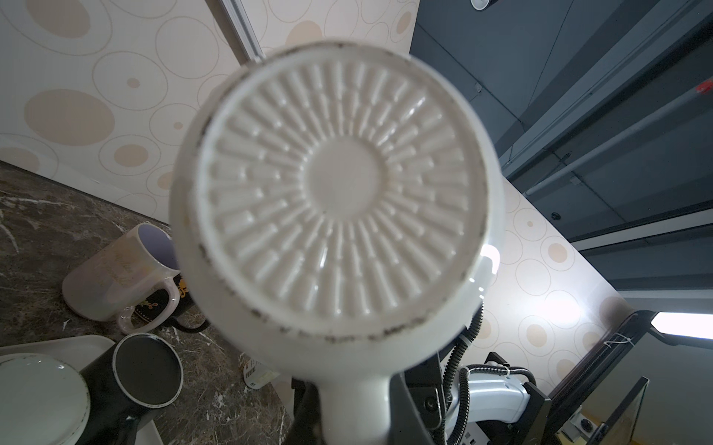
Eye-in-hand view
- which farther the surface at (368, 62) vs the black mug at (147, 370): the black mug at (147, 370)
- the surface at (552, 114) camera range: 2.24 m
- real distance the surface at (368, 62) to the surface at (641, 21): 2.58 m
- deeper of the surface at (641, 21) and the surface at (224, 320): the surface at (641, 21)
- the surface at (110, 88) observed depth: 0.43 m
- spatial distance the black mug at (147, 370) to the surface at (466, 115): 0.35 m
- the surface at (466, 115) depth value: 0.07 m
